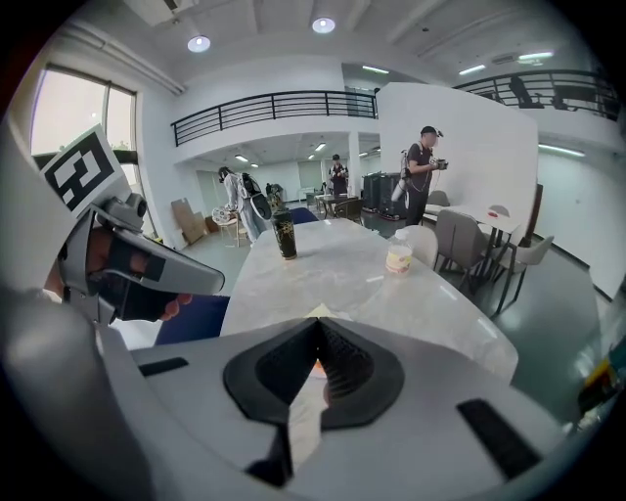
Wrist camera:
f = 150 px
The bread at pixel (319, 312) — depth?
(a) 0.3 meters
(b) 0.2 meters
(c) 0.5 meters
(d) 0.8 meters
(a) 0.3 meters
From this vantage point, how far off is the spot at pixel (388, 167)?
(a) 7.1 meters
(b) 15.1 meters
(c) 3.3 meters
(c) 3.3 meters
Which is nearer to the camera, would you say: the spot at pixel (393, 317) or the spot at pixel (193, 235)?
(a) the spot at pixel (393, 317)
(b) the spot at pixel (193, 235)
(a) the spot at pixel (393, 317)
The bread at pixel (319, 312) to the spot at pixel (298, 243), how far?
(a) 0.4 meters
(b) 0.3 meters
(a) 0.4 meters
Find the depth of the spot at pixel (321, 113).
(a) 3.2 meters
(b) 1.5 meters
(a) 3.2 meters
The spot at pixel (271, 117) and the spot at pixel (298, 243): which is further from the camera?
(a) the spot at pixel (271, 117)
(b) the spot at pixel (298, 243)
(a) the spot at pixel (271, 117)
